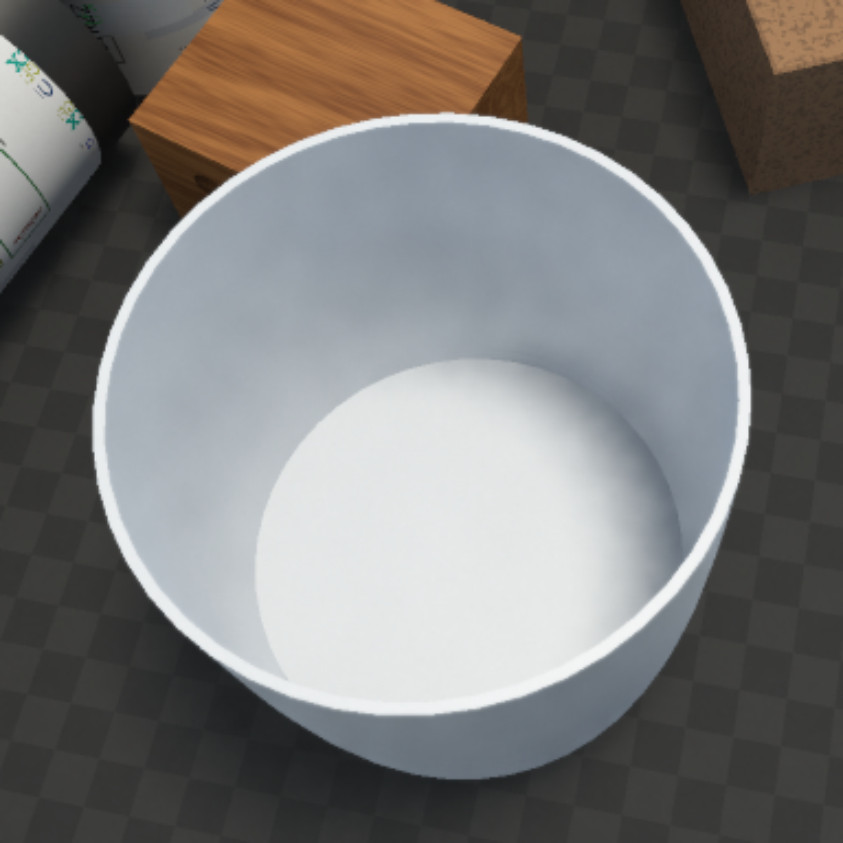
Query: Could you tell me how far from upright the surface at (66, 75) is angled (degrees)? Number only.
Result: 25
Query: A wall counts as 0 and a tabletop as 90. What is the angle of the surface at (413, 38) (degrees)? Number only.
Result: 90
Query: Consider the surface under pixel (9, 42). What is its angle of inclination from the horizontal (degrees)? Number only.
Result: 42
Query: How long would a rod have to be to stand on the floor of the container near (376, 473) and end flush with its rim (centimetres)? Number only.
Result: 8.8
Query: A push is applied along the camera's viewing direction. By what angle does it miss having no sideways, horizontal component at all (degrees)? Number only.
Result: 24
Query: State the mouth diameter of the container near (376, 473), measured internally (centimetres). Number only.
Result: 10.2
